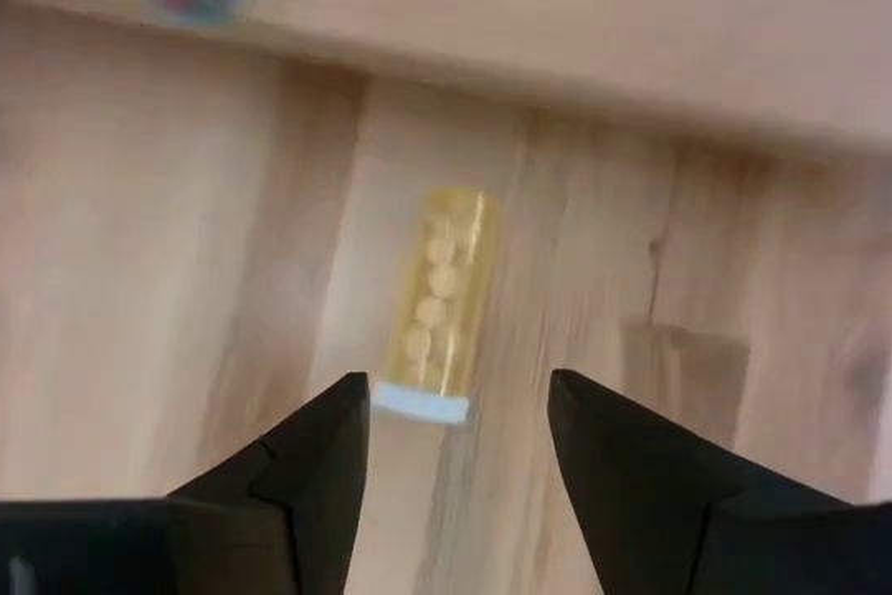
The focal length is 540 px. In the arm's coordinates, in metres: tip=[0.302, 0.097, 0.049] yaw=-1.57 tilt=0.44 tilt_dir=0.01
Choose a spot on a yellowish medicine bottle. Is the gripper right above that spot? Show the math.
Yellowish medicine bottle: pixel (443, 290)
Going straight down, the gripper lands at: (445, 382)
Gap right in the image ≈ -0.001 m
Gap up in the image ≈ 0.027 m
Image right, in the arm's axes = (cos(yaw), sin(yaw)) = (cos(-1.57), sin(-1.57)) = (0.001, -1.000)
Image up, in the arm's axes = (-sin(yaw), cos(yaw)) = (1.000, 0.001)
Move = gap right * image right + gap up * image up = -0.001 * (0.001, -1.000) + 0.027 * (1.000, 0.001) = (0.027, 0.001) m
New position = tip + move = (0.302, 0.097) + (0.027, 0.001) = (0.329, 0.098) m
Distance to move = sqrt(0.027^2 + 0.001^2) = 0.027 m
Lined up (within 0.02 m)? 0.027 >= 0.02, so no
